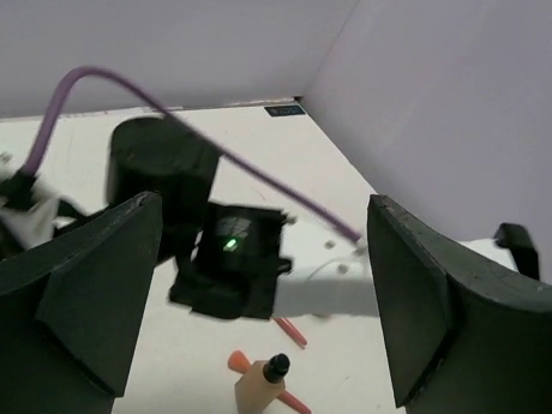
Exceeds 20 mm in width: the tan bottle at (262, 382)?
Answer:
yes
